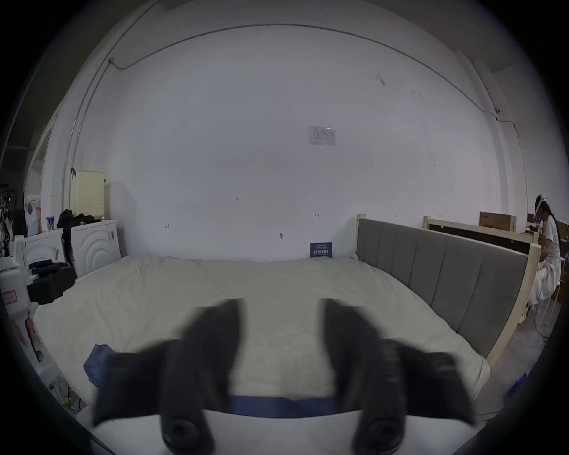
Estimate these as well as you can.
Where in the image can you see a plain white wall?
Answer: x=246, y=153
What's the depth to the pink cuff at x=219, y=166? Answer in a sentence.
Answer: I can't spot any pink cuff.
